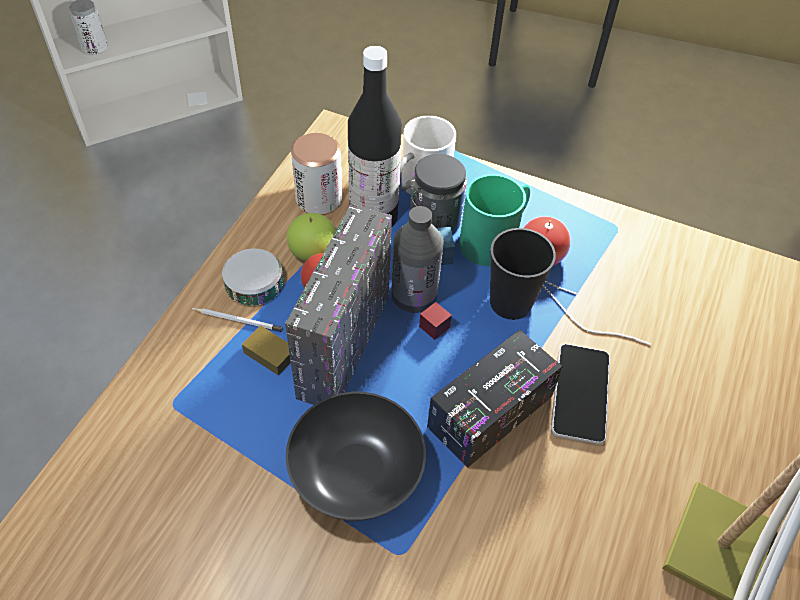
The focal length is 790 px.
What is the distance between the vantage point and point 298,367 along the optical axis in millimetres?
977

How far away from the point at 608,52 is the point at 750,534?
2.50 m

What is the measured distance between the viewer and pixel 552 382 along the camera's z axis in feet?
3.33

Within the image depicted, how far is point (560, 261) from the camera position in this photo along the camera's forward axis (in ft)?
3.85

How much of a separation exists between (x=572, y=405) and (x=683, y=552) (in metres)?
0.22

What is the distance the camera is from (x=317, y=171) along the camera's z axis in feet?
3.84

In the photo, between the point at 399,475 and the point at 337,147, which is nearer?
the point at 399,475

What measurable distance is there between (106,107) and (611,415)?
7.541 ft

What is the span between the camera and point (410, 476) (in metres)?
0.96

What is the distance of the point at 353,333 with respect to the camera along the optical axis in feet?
3.28

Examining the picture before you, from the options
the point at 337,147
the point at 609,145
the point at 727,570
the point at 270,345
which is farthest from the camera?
the point at 609,145

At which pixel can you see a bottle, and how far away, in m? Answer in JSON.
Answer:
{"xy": [374, 141], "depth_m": 1.079}

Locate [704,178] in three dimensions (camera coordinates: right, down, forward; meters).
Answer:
(1.023, -0.408, 2.660)

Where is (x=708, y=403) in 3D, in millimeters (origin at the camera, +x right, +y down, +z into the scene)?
(414, 139, 1063)

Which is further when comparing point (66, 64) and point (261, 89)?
point (261, 89)

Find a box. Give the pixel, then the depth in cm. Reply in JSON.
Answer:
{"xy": [340, 305], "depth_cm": 92.6}

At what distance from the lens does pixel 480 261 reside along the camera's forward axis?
118.9 cm

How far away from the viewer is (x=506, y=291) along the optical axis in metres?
1.08

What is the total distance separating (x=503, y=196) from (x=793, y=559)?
61.0 centimetres
